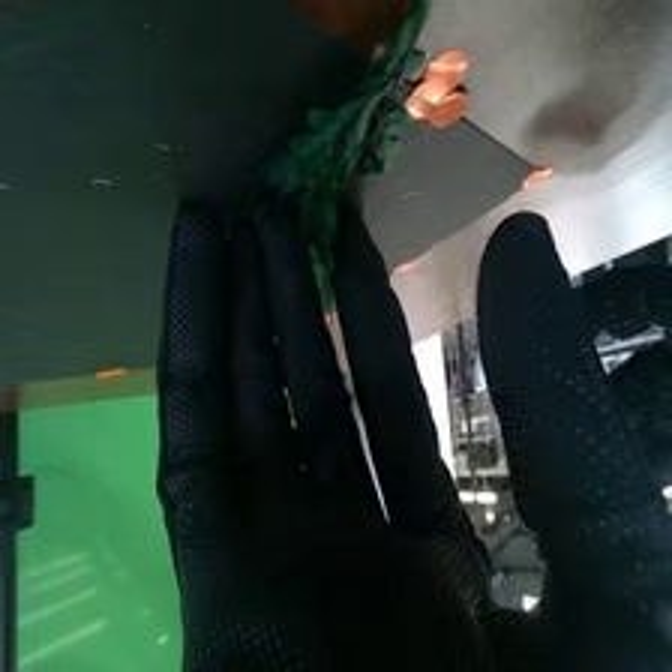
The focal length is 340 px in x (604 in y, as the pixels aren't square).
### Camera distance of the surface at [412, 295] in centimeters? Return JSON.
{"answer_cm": 29.0}

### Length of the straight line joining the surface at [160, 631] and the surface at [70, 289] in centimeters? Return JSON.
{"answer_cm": 123.1}

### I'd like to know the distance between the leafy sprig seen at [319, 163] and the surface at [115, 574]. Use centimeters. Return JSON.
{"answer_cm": 131.4}

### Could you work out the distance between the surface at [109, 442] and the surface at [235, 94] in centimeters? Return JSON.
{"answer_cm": 130.1}

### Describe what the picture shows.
Black-covered fingers are close to a green leafy piece with orange-pink parts near it, among dark grey panels, with a bright green area at the lower left and a cluttered background at the right.

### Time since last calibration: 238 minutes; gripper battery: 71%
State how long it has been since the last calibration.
It has been 238 minutes since the last calibration.

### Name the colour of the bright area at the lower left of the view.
Bright green

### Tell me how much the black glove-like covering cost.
I can't tell its price from a photo.

